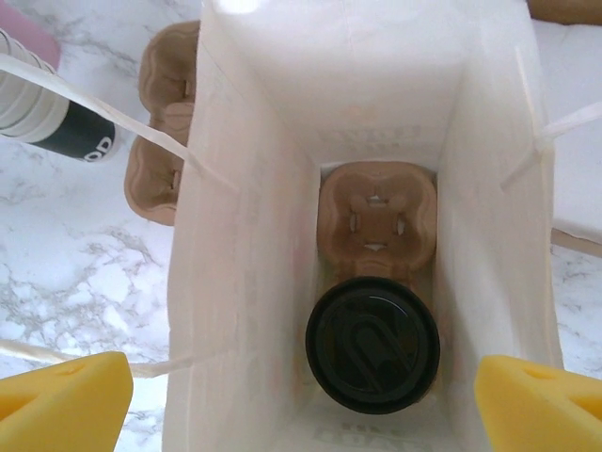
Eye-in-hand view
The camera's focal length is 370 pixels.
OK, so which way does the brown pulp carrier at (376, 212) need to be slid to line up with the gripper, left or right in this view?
left

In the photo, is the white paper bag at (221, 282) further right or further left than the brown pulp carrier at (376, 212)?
left

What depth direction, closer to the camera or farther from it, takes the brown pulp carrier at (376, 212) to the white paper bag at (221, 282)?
closer

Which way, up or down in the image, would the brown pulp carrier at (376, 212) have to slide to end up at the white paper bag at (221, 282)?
down

